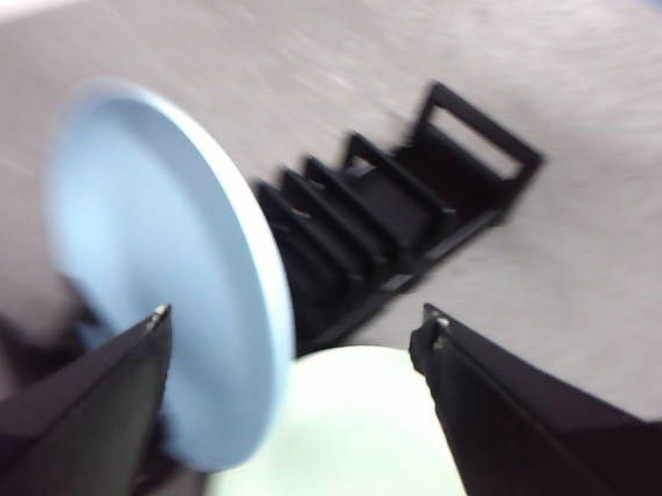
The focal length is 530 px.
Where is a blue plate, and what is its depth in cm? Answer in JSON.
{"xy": [157, 221], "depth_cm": 30.0}
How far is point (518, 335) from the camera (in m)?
0.41
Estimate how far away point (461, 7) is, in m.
0.72
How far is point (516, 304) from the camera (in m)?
0.43
